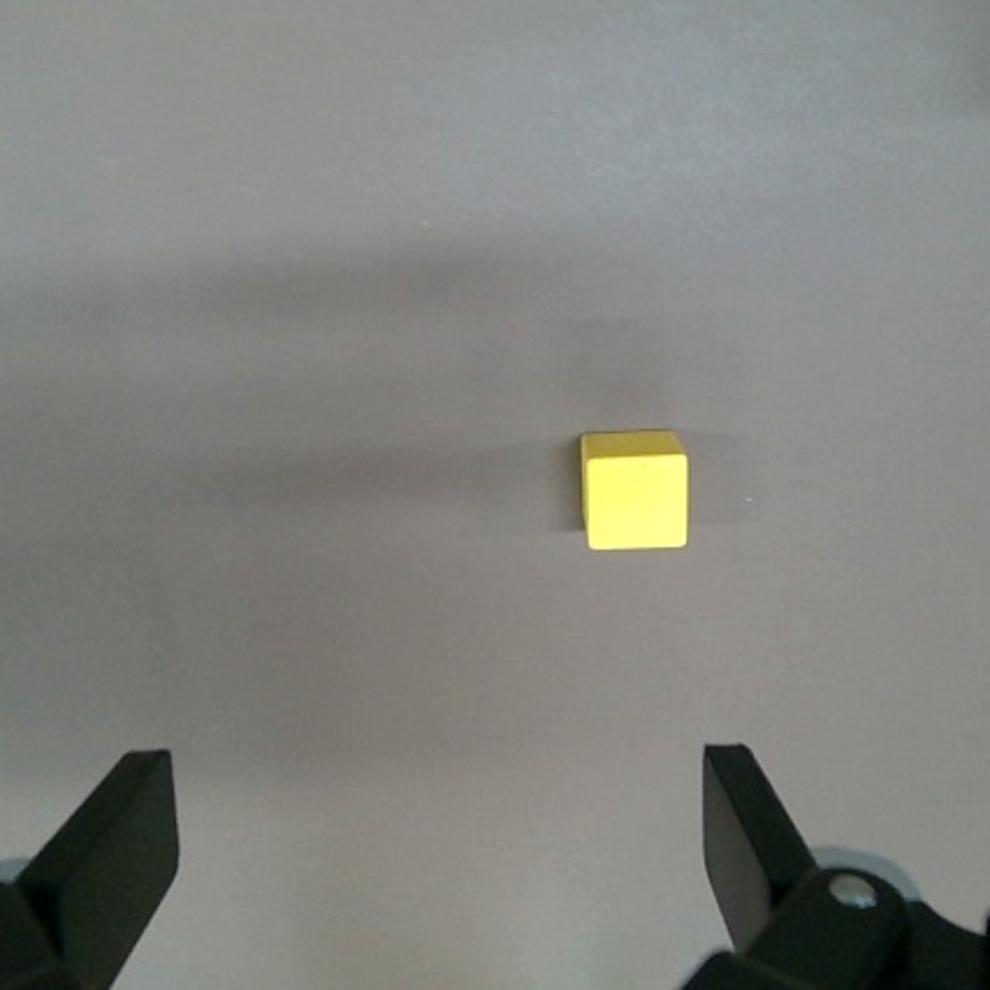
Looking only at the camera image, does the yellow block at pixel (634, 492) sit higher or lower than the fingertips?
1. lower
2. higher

2

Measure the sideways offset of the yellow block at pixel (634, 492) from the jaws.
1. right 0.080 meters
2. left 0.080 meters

1

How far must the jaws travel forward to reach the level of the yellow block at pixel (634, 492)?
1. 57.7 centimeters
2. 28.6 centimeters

2

